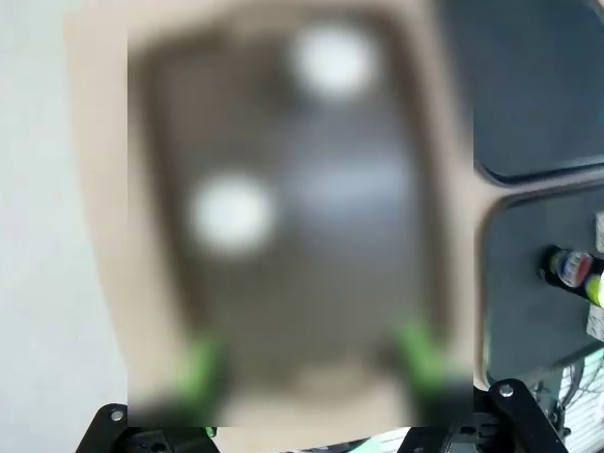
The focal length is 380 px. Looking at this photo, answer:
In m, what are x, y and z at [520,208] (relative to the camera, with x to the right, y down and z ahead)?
(0.260, -0.021, 0.394)

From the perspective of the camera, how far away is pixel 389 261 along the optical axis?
0.388 meters

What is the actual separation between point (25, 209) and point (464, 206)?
50.3 cm

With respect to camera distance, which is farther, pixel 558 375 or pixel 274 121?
pixel 558 375

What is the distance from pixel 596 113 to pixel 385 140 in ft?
1.081

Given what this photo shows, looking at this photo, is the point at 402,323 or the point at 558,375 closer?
the point at 402,323

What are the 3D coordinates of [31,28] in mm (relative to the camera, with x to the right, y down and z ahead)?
(-326, -241, 322)

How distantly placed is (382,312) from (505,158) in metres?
0.226

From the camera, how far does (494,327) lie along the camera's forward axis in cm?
41.3

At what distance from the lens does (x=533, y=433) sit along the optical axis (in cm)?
7.2

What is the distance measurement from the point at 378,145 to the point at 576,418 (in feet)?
2.761

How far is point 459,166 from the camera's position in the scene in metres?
0.382

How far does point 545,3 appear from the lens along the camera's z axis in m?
0.361

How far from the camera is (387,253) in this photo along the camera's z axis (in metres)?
0.387

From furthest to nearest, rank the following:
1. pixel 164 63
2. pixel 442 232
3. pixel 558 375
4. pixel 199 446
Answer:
1. pixel 558 375
2. pixel 442 232
3. pixel 164 63
4. pixel 199 446

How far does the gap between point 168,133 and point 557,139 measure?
1.502 feet

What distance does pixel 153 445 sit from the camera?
3.45 inches

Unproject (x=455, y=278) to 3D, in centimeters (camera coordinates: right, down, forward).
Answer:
(17.4, 5.8, 39.8)

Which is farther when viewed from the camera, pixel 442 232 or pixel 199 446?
pixel 442 232

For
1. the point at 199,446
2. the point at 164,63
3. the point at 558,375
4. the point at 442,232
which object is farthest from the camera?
the point at 558,375

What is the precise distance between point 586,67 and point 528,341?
0.386 m

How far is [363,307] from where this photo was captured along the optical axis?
1.290ft

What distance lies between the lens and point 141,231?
366 mm
